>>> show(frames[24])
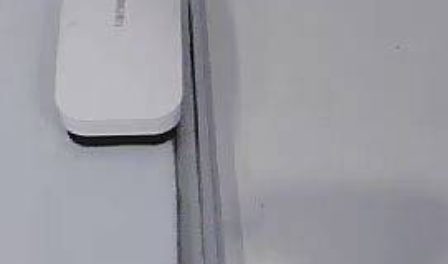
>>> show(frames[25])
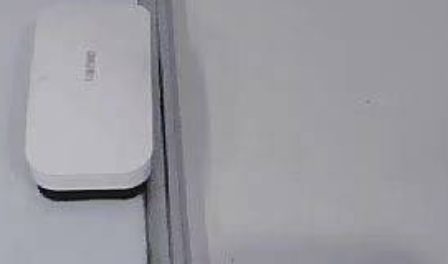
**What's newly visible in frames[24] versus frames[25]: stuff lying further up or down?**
Down

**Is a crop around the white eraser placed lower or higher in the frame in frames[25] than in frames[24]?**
Lower

